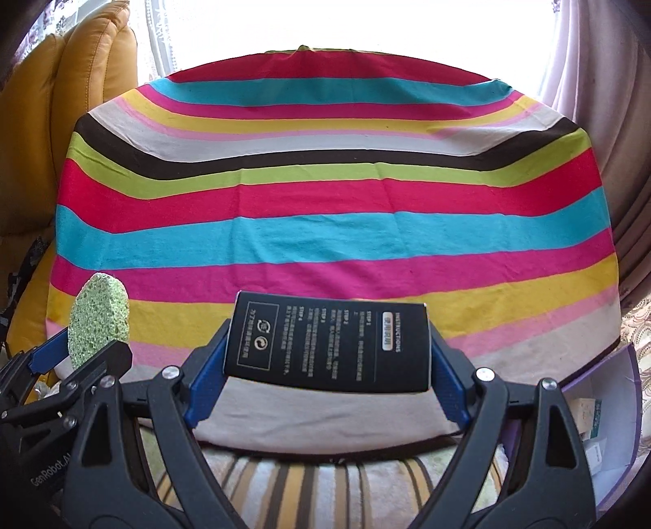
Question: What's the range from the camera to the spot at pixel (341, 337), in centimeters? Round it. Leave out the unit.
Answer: 9

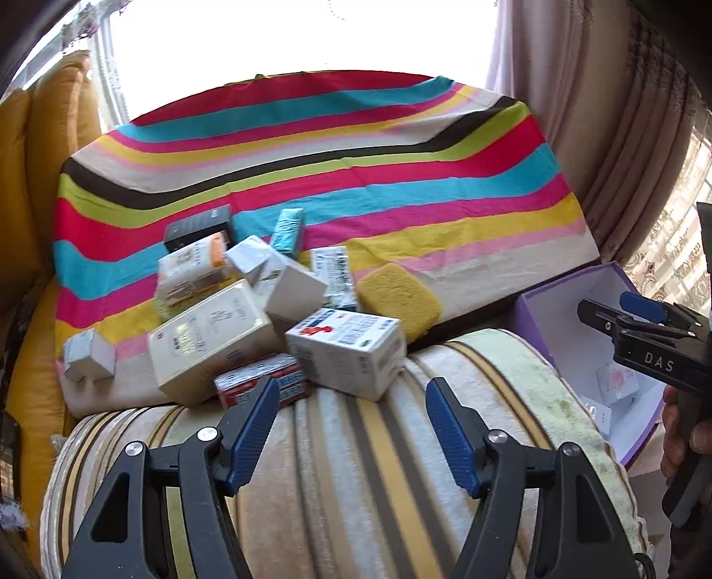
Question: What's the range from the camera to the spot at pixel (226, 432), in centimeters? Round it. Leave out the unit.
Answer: 7

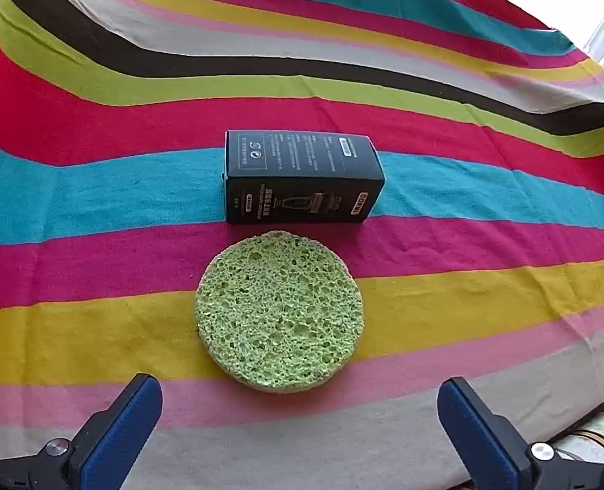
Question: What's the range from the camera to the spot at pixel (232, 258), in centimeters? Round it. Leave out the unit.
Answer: 16

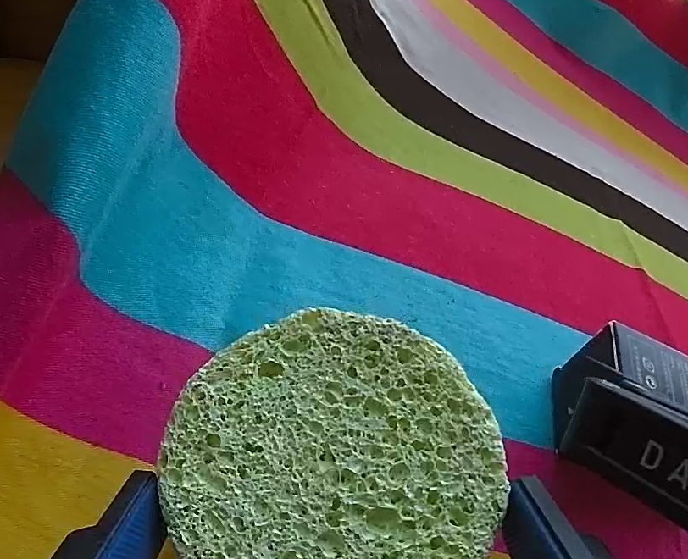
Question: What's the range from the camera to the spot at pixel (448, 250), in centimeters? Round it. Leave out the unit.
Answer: 22

